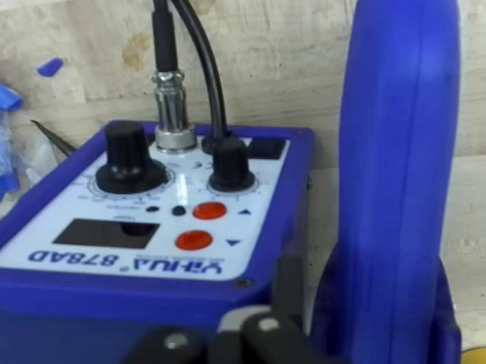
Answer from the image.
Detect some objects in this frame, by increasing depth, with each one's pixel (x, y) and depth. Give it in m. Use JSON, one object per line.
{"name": "black plastic piece", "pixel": [230, 158], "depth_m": 0.214}
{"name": "black plastic piece", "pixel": [129, 168], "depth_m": 0.215}
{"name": "black plastic piece", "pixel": [163, 32], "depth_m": 0.231}
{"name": "black plastic piece", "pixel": [259, 148], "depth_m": 0.252}

